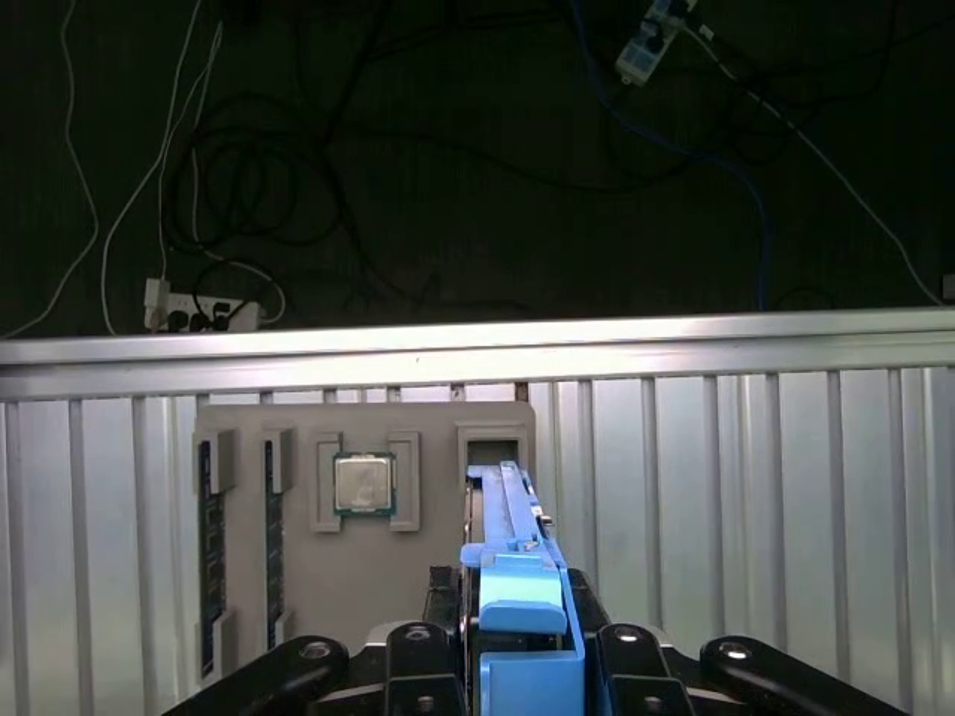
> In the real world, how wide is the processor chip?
Roughly 1.4 inches
